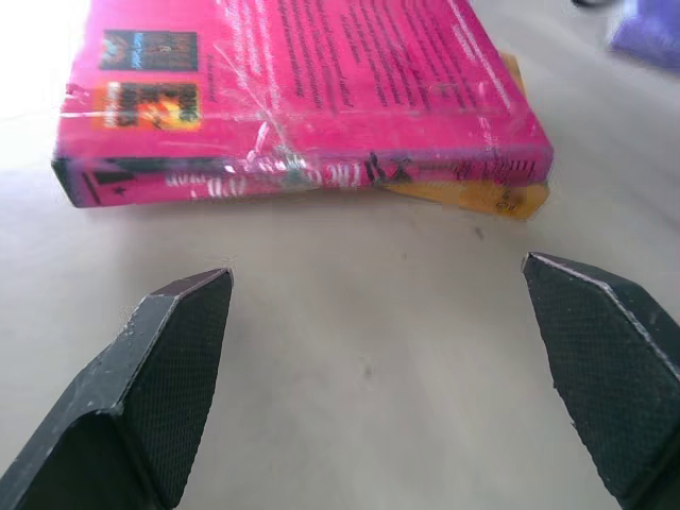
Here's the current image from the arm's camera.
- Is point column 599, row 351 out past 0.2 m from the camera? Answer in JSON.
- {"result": false}
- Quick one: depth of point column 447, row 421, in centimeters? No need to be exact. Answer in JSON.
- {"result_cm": 15}
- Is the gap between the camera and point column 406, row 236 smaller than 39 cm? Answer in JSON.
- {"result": true}
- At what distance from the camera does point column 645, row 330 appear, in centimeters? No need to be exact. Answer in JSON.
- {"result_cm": 6}
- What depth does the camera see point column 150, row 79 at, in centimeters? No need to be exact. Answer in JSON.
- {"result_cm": 16}
